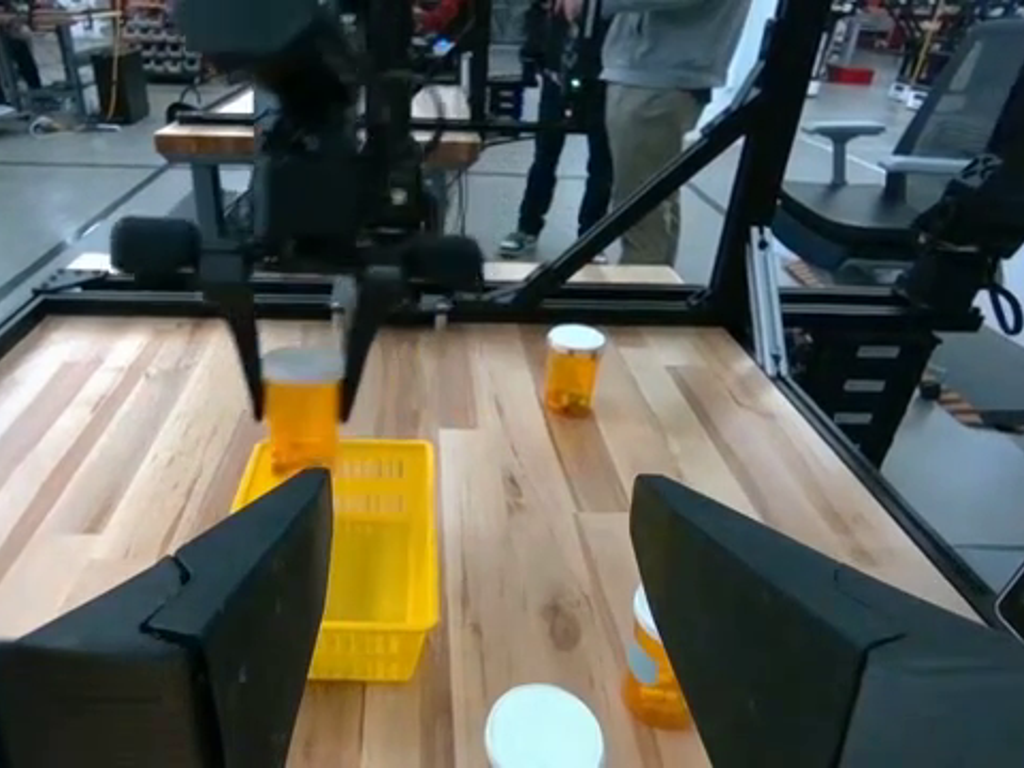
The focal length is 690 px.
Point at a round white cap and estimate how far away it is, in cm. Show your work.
Pixel: (545, 734)
Opposite edges: (487, 726), (598, 726)
Size in pixels = 598 - 487 = 111 px
Actual size ≈ 4.3 cm
Distance from the camera = focal length · actual size / size in pixels = 690 · 4.3 / 111 = 26.7 cm
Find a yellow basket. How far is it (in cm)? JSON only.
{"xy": [370, 562], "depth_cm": 43.0}
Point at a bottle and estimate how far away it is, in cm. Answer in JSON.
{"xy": [653, 700], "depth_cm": 33.4}
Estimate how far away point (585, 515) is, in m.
0.477
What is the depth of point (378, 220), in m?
0.345
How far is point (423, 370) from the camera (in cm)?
65.2
